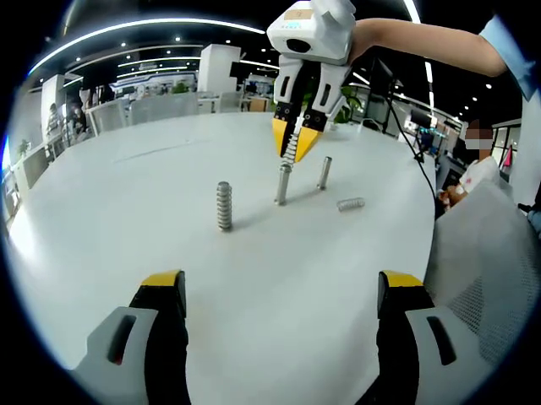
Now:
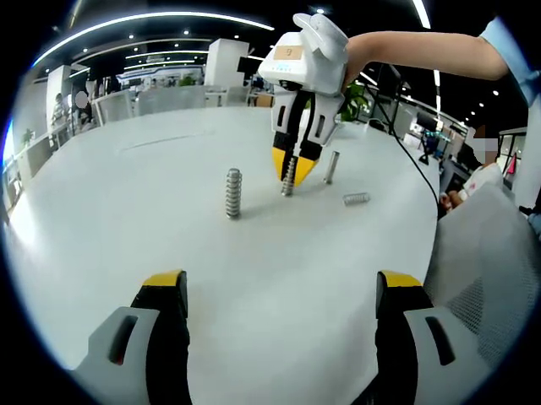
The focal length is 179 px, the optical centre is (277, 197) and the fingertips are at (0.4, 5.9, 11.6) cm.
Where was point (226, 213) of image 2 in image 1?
[219, 226]
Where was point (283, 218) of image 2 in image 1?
[278, 227]
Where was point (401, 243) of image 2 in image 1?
[399, 245]
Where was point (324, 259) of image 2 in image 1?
[320, 267]
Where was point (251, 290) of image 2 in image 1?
[248, 300]
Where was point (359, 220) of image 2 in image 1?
[355, 225]
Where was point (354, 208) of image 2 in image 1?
[349, 213]
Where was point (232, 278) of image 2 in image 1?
[228, 288]
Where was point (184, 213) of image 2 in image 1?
[178, 225]
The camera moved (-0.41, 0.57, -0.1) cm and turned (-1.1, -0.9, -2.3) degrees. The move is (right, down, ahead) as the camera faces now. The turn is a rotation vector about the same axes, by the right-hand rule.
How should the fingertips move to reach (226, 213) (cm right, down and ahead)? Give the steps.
Match in image 1: (219, 226)
Lens distortion: small
Corrected for the turn = (219, 226) rotated by (1.1, 0.9, 2.3) degrees = (221, 220)
Shift in y = 220 - 213 = 7 px, too small to triangulate
Depth ≈ 19.8 cm
Right of the camera = (x - centre x) · depth / focal length = (226 - 277) · 19.8 / 179 = -5.6 cm
Down from the camera = (y - centre y) · depth / focal length = (213 - 197) · 19.8 / 179 = 1.8 cm
From the fingertips = (right, down, depth) - fingertips = (-5.6, 1.8, 19.8) - (0.4, 5.9, 11.6) = (-6.0, -4.1, 8.2) cm
Between the fingers? no
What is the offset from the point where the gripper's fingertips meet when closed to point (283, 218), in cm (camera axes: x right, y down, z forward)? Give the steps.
Match in image 1: (278, 227)
Lens distortion: small
Corrected for the turn = (278, 227) rotated by (1.1, 0.9, 2.3) degrees = (280, 224)
Shift in y = 224 - 218 = 6 px, too small to triangulate
Depth ≈ 21.6 cm
Right of the camera = (x - centre x) · depth / focal length = (283 - 277) · 21.6 / 179 = 0.7 cm
Down from the camera = (y - centre y) · depth / focal length = (218 - 197) · 21.6 / 179 = 2.5 cm
From the fingertips = (right, down, depth) - fingertips = (0.7, 2.5, 21.6) - (0.4, 5.9, 11.6) = (0.3, -3.4, 10.0) cm
Between the fingers? no
